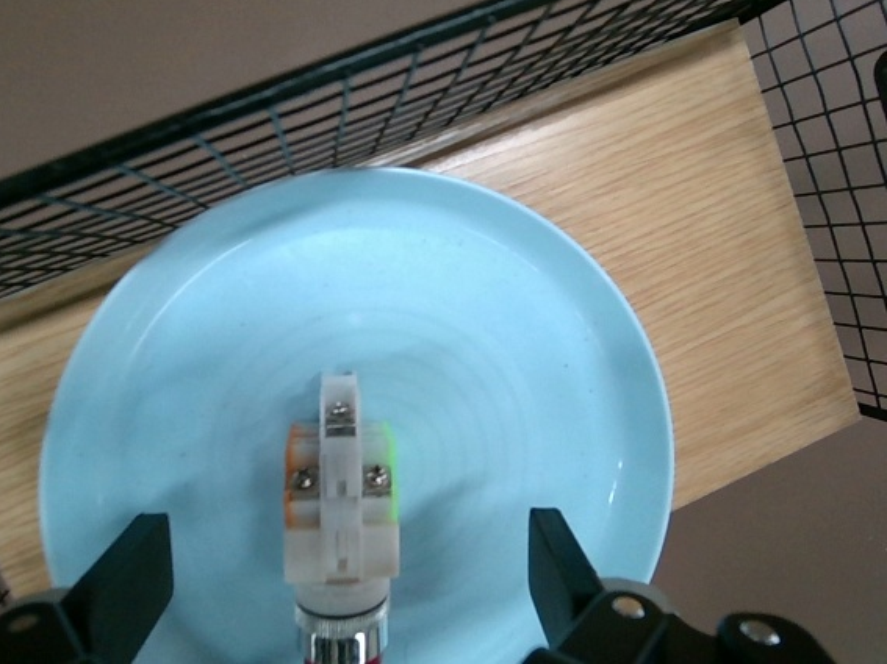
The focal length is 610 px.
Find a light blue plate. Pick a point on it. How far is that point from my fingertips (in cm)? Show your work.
Where the fingertips would meet: pixel (353, 524), depth: about 16.4 cm
Light blue plate: pixel (488, 339), depth: about 19.7 cm
Ahead = object depth - fingertip depth = 19.7 - 16.4 = 3.3 cm
Right of the fingertips: about 4.2 cm
Down from the fingertips: about -4.8 cm
Total distance = sqrt(ahead^2 + right^2 + down^2) = sqrt(3.3^2 + 4.2^2 + (-4.8)^2) = 7.2 cm
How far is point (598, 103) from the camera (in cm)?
20.0
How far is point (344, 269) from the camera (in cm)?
18.8
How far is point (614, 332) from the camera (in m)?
0.19
